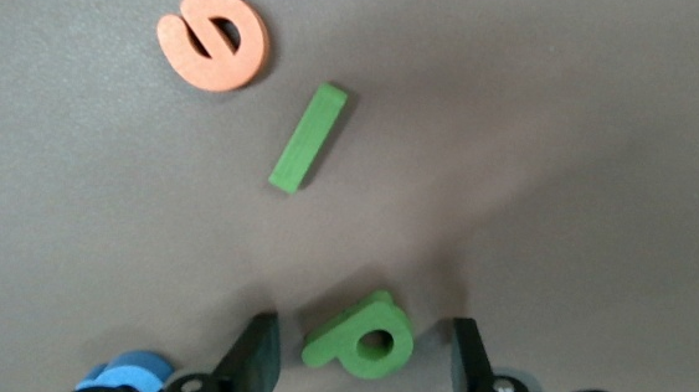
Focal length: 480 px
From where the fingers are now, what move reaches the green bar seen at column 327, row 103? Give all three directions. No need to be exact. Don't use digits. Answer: one centimetre to the left, eight centimetres up, two centimetres back
